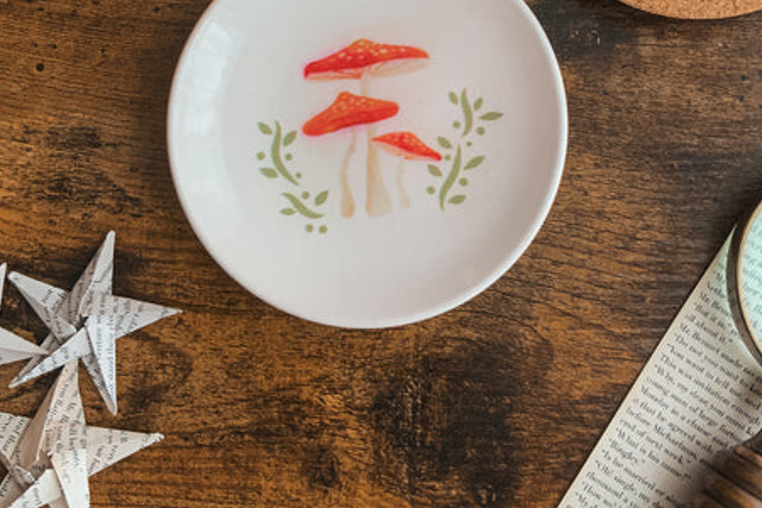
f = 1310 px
| depth reading for the white ceramic dish | 33.0 centimeters |
| depth reading for the magnifier handle located at 752,476 | 31.1 centimeters |
| depth reading for the folded paper star located at 87,322 | 32.4 centimeters |
| depth reading for the spot at pixel 319,55 | 32.9 centimeters |
